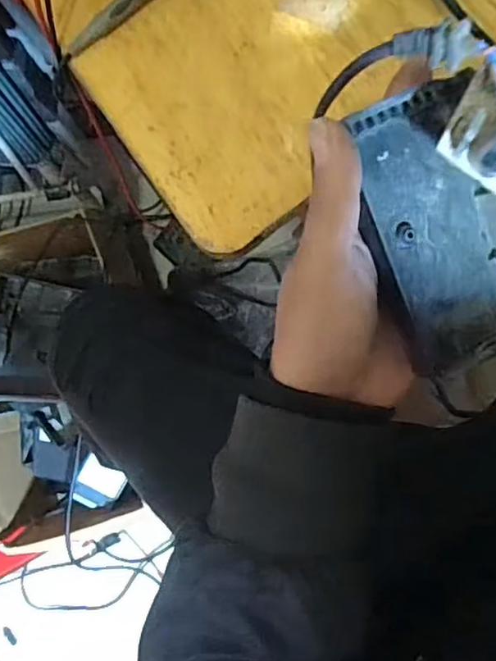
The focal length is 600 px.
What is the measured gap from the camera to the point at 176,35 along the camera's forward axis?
1.248ft

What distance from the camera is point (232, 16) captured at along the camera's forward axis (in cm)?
37.5

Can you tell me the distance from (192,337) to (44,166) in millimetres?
344

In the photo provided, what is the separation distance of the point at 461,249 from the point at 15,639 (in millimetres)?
1007

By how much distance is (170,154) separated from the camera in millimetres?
379

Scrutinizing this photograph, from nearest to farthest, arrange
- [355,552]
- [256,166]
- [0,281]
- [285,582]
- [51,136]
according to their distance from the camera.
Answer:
[285,582], [355,552], [256,166], [51,136], [0,281]

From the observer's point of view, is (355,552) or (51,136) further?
(51,136)

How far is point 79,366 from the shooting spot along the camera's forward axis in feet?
1.534

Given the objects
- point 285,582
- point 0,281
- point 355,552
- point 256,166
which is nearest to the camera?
point 285,582

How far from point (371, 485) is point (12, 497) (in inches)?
26.21

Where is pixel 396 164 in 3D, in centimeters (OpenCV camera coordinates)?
(7.0, -7.7, 28.8)

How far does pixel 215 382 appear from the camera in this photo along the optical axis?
46.4 cm

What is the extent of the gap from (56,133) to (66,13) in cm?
34.7

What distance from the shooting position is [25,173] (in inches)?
27.45

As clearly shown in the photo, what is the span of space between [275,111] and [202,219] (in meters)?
0.075

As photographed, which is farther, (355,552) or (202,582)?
(355,552)

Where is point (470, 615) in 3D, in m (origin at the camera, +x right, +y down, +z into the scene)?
(0.114, 0.146, 0.295)

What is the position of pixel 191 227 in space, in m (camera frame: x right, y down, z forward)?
(-0.034, -0.062, 0.376)

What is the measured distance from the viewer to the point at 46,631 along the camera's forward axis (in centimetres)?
101.6

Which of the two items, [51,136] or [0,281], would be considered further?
[0,281]

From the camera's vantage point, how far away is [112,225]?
764mm

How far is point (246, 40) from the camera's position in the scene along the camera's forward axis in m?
0.373

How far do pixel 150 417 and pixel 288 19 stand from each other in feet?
0.912
